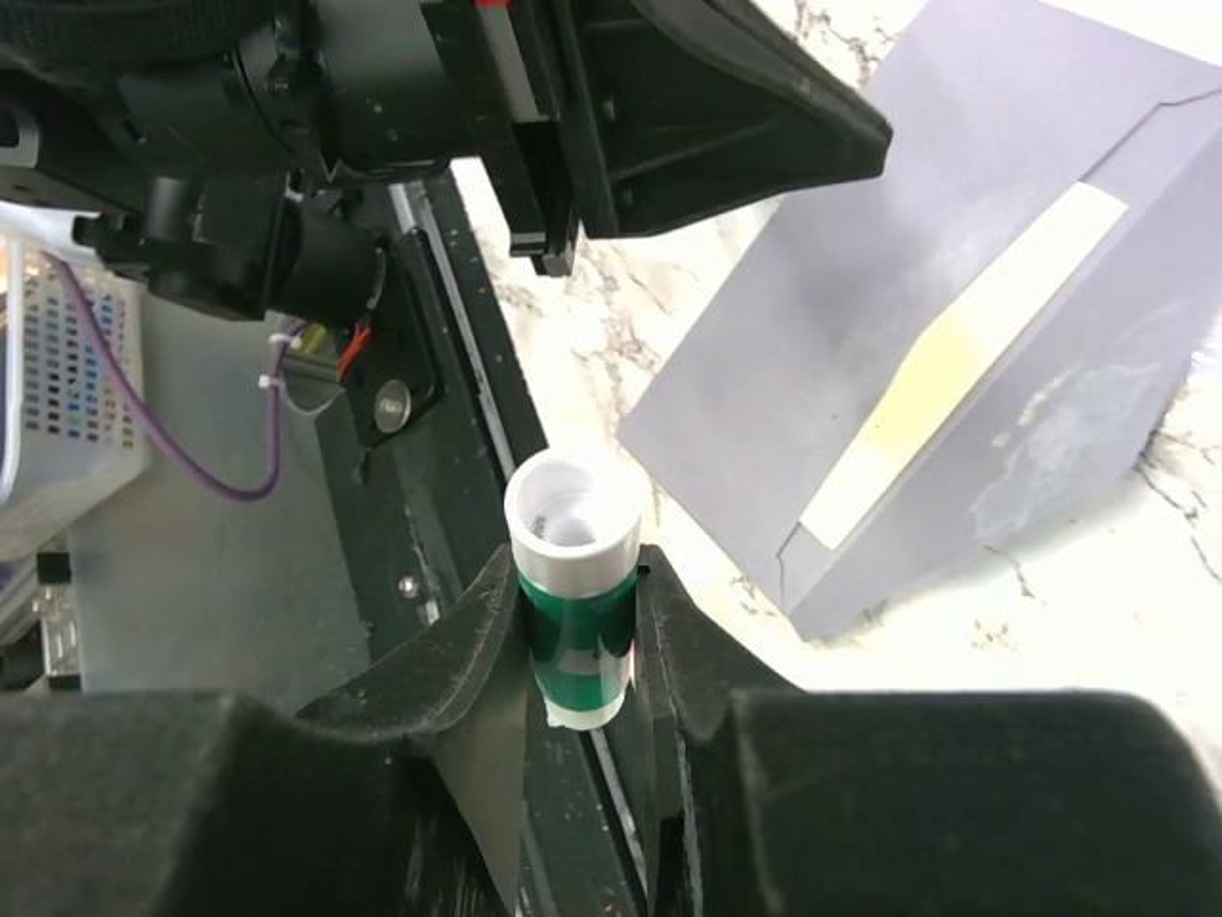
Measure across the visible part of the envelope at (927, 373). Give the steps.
Actual size ≈ 22.0 cm
Opposite edges: (768, 595), (1164, 47)
Apparent size = √((1164 - 768)² + (595 - 47)²) = 676 px
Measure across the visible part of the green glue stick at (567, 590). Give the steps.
Actual size ≈ 1.8 cm
Opposite edges: (522, 590), (634, 590)
Apparent size = 634 - 522 = 112 px
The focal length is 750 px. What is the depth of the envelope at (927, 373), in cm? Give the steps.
Distance from the camera = focal length × actual size / apparent size = 750 × 22.0 / 676 = 24.4 cm
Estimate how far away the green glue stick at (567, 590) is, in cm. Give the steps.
Distance from the camera = focal length × actual size / apparent size = 750 × 1.8 / 112 = 12.1 cm
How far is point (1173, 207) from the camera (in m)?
0.23
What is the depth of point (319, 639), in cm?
44.9
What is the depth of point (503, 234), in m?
0.40
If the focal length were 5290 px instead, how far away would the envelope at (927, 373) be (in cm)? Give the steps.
Distance from the camera = focal length × actual size / apparent size = 5290 × 22.0 / 676 = 172.2 cm
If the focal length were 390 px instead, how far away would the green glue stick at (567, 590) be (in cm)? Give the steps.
Distance from the camera = focal length × actual size / apparent size = 390 × 1.8 / 112 = 6.3 cm
